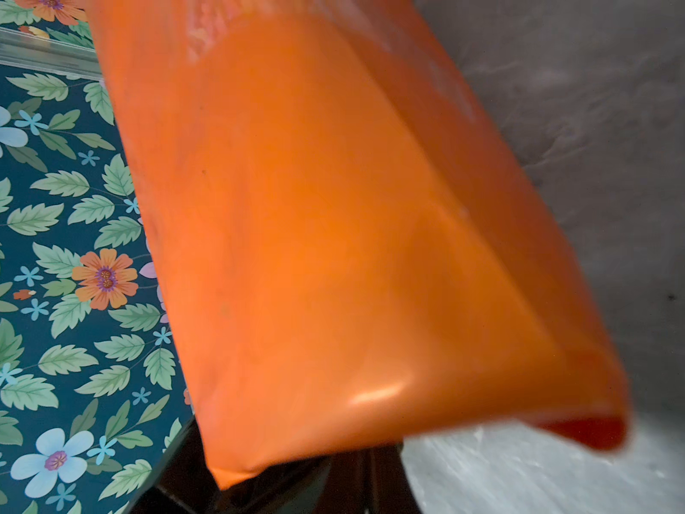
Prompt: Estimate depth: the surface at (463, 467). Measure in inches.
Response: Around 5.1 inches

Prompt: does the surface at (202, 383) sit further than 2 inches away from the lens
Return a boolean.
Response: True

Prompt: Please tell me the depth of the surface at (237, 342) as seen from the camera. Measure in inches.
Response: Around 3.0 inches

